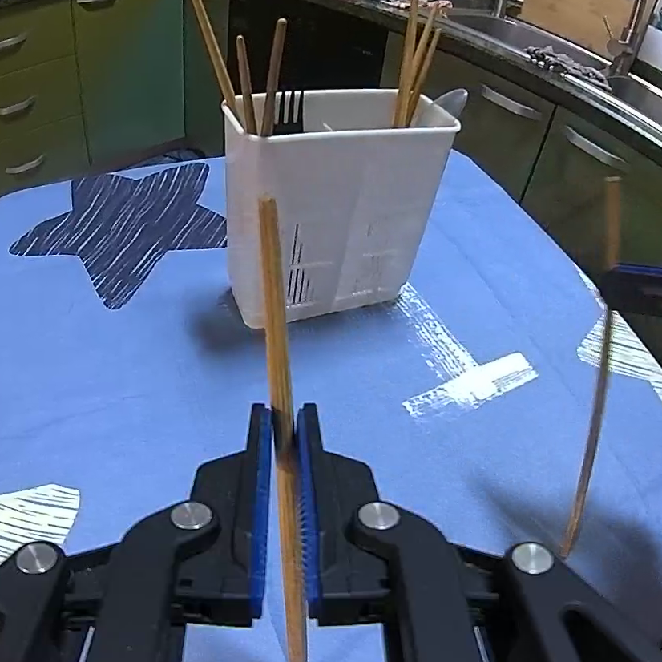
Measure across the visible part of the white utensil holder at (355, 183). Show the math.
Physical size ≈ 16.1 cm
Edge pixels: (340, 90), (347, 308)
Apparent size = √((347 − 340)² + (308 − 90)²) = 218 px
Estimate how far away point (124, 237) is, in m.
0.432
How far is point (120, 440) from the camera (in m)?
0.293
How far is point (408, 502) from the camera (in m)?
0.277
